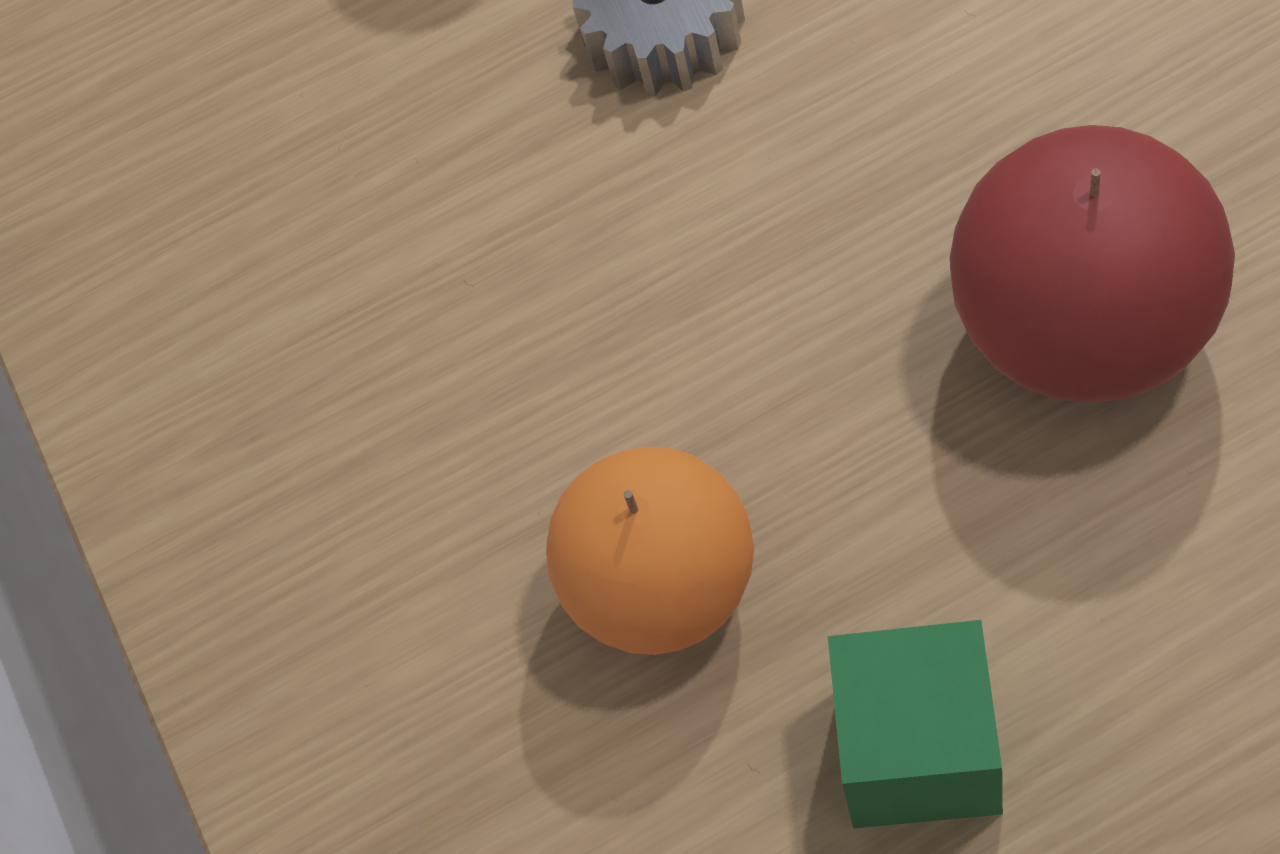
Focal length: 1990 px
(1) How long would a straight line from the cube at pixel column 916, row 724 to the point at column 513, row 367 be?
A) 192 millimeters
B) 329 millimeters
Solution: A)
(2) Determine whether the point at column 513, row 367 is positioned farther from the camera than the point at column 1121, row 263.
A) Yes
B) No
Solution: A)
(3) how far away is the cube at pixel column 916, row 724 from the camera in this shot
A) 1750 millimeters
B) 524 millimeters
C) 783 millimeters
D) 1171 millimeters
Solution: B)
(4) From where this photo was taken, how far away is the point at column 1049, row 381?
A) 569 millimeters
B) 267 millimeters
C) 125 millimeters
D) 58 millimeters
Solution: A)
